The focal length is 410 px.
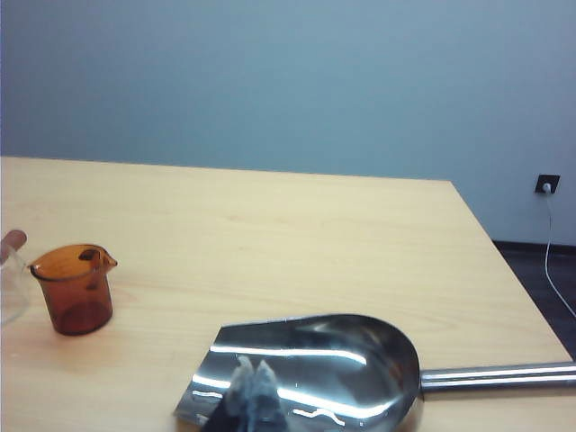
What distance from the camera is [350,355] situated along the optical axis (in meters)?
0.305

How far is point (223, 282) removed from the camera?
1.431 feet

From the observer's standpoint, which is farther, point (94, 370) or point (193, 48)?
point (193, 48)

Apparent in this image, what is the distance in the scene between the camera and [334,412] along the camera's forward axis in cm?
27.6

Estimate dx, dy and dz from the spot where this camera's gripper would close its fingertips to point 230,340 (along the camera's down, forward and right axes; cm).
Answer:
(6.5, 23.6, -4.1)

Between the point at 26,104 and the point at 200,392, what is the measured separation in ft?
6.088

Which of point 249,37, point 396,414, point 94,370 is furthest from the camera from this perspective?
point 249,37

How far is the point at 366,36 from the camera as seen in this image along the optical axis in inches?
61.98

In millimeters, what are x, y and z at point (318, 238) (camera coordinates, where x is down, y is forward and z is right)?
(31, 525, 32)

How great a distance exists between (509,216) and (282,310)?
6.088 feet

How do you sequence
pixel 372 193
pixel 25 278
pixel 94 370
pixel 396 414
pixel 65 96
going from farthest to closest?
1. pixel 65 96
2. pixel 372 193
3. pixel 25 278
4. pixel 94 370
5. pixel 396 414

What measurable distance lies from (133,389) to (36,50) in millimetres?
1765

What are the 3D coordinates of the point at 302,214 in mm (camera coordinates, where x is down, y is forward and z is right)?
(0, 589, 14)

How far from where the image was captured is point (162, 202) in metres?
0.609

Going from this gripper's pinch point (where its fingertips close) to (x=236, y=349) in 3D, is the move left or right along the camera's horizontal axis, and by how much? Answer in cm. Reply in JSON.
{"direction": "left", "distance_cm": 3.7}

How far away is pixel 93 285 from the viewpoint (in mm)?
352

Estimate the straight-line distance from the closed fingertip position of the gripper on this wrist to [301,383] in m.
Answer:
0.228

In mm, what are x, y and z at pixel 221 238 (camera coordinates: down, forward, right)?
(30, 520, -91)

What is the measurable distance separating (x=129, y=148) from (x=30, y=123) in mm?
432

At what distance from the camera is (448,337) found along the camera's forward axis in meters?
0.372

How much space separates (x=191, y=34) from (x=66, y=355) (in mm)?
1480

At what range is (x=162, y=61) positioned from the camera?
1.604 m

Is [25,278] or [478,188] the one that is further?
[478,188]

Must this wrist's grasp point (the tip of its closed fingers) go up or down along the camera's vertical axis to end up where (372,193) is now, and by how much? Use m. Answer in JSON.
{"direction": "up", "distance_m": 0.071}

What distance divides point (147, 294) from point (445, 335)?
289 millimetres

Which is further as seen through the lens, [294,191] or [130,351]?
[294,191]

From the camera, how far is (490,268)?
475mm
